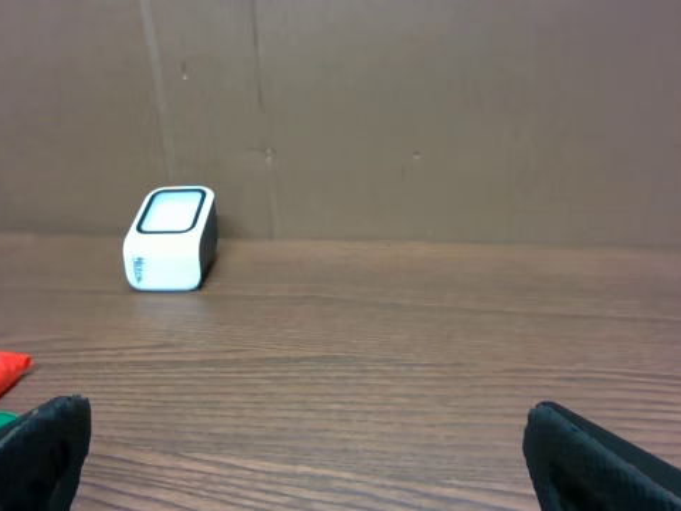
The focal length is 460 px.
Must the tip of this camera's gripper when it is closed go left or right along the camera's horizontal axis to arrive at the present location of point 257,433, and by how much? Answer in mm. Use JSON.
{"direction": "left", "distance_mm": 53}

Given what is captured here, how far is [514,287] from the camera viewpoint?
20.07 inches

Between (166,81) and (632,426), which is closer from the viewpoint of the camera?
(632,426)

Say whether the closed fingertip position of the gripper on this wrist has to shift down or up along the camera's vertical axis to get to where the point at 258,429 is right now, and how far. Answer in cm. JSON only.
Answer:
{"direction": "down", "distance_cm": 9.2}

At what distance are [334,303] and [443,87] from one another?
28.0 cm

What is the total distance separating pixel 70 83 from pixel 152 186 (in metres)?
0.173

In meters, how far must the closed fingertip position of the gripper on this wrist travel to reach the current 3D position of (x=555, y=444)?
0.047

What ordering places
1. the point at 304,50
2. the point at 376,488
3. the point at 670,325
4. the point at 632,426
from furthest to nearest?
the point at 304,50 → the point at 670,325 → the point at 632,426 → the point at 376,488

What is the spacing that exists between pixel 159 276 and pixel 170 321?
6.8 centimetres

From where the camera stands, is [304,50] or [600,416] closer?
[600,416]

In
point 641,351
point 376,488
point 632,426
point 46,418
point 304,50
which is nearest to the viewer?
point 46,418

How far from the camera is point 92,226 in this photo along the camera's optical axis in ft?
2.231

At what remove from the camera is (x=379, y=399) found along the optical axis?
0.359 m

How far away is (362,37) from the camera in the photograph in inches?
20.83

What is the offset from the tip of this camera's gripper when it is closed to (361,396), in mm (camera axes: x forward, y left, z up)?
(268, -23, -76)

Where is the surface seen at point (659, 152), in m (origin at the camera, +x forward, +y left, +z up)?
(0.541, -0.357, 0.116)

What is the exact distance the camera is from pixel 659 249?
1.918 ft

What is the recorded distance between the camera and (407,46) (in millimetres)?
527

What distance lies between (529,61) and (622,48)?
90 mm

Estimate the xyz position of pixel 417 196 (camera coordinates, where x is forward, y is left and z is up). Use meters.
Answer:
(0.597, -0.097, 0.075)

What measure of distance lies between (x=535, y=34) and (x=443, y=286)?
0.288 meters

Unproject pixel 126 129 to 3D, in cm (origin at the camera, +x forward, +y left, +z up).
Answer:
(61.0, 29.4, 17.3)

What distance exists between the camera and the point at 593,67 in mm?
514

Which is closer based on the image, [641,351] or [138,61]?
[641,351]

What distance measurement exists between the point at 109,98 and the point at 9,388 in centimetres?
39.8

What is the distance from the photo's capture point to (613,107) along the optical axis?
52.8cm

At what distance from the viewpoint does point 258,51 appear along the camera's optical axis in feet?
1.801
